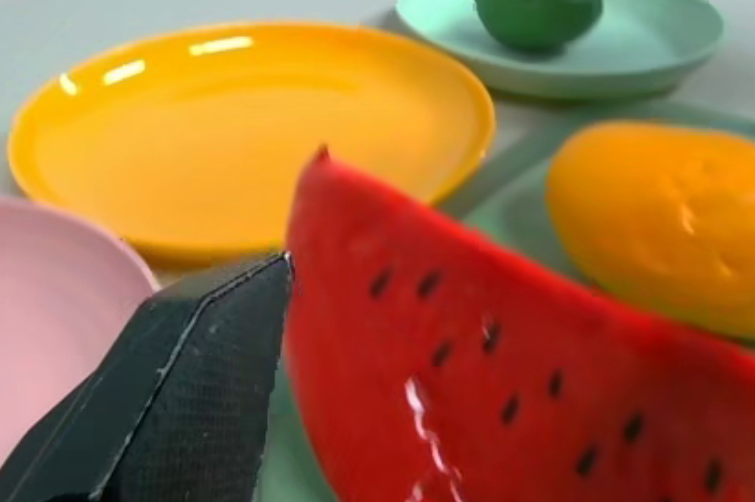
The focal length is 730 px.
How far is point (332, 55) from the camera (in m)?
0.385
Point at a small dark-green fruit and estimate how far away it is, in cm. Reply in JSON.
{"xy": [539, 0], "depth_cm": 38.2}
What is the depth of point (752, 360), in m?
0.113
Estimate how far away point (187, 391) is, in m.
0.068
